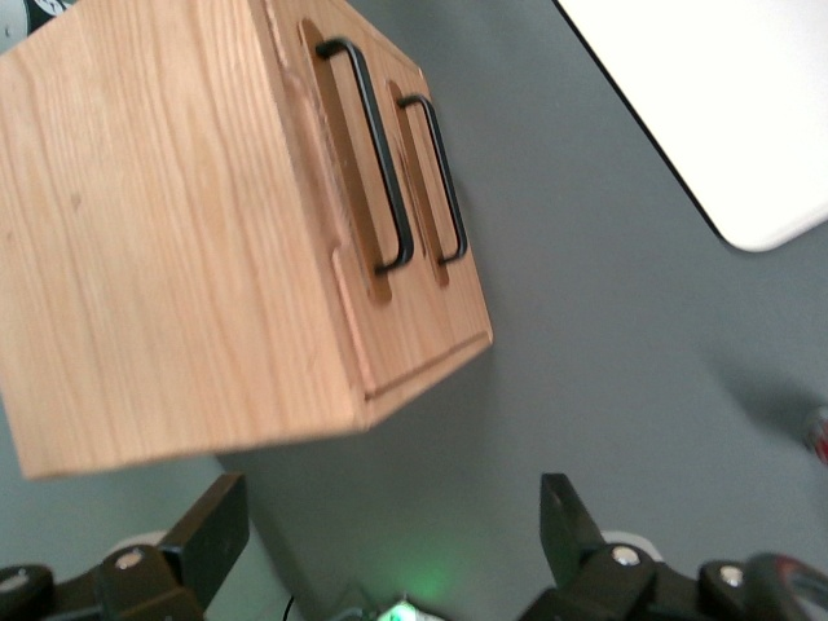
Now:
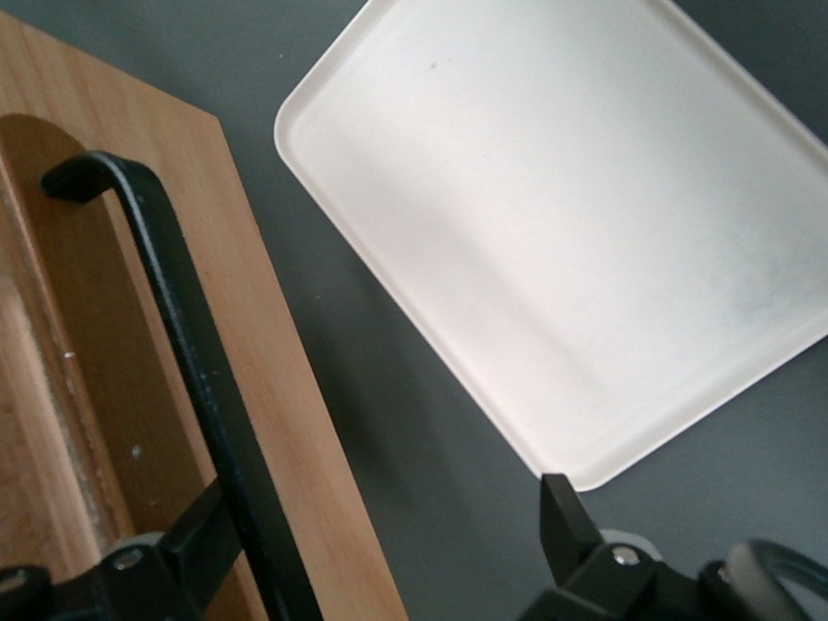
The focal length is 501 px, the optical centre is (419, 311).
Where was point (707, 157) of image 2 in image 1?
out of view
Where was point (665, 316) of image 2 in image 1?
out of view
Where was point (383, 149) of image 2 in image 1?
out of view
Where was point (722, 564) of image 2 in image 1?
on the gripper
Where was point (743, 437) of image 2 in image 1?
out of view
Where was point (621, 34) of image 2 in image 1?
out of view
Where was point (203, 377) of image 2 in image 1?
moved
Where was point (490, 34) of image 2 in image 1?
out of view
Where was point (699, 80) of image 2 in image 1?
out of view
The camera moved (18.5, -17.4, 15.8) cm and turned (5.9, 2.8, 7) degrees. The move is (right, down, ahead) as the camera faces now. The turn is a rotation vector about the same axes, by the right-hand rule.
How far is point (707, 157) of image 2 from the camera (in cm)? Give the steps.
In image 1: out of view, so can't triangulate
Depth by eye ~ 31.5 cm
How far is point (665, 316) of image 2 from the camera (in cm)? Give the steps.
In image 1: out of view, so can't triangulate
Depth by eye ~ 33.1 cm
